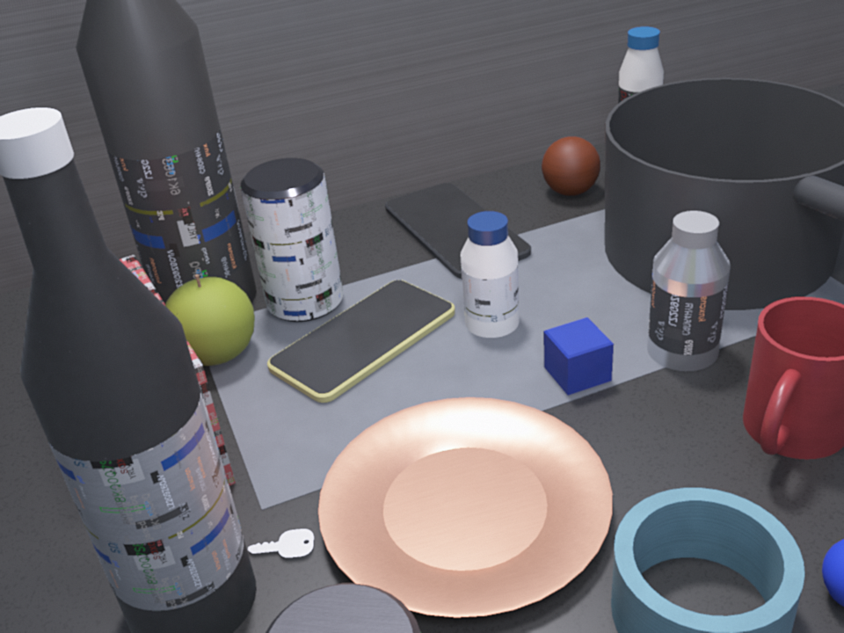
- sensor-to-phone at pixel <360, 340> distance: 721 mm.
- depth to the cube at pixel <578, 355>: 640 mm.
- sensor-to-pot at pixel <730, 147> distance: 847 mm.
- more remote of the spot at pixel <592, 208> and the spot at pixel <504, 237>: The spot at pixel <592, 208>.
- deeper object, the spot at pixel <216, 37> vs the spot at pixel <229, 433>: The spot at pixel <216, 37>.
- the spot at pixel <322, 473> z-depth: 616 mm.
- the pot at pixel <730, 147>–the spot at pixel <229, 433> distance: 523 mm.
